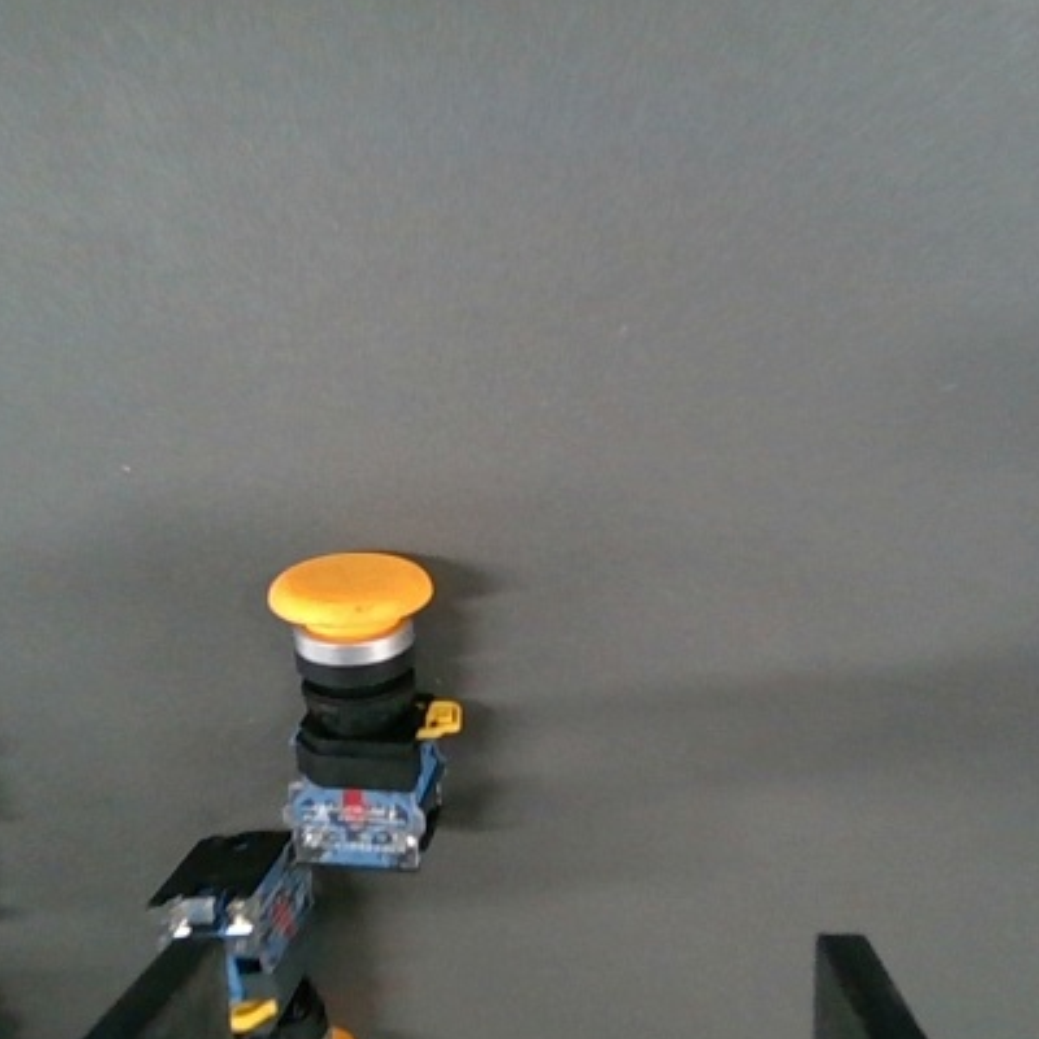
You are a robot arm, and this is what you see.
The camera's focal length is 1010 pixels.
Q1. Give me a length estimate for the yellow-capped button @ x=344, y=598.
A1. It comes to about 3.9 cm.

